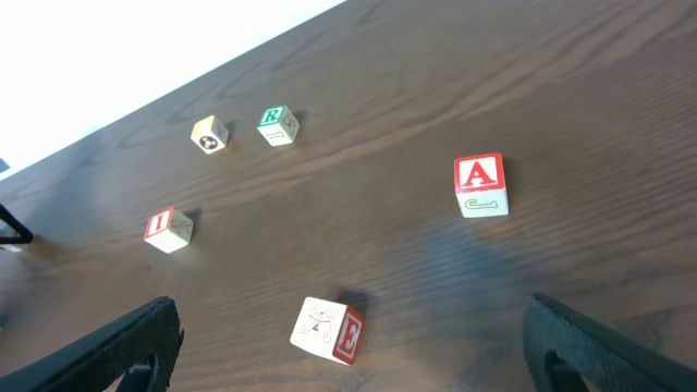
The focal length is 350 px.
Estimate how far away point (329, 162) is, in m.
0.337
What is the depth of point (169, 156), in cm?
48.5
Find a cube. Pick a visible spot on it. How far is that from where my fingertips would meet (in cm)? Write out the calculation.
Where the fingertips would meet: at (344, 323), depth ≈ 9.5 cm
Cube: at (480, 181), depth ≈ 22.2 cm
Ahead = object depth − fingertip depth = 22.2 − 9.5 = 12.7 cm
Right of the fingertips ≈ 8.5 cm
Down from the fingertips ≈ -4.3 cm
Distance = √(ahead² + right² + down²) = √(12.7² + 8.5² + (-4.3)²) = 15.9 cm
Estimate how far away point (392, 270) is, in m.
0.245
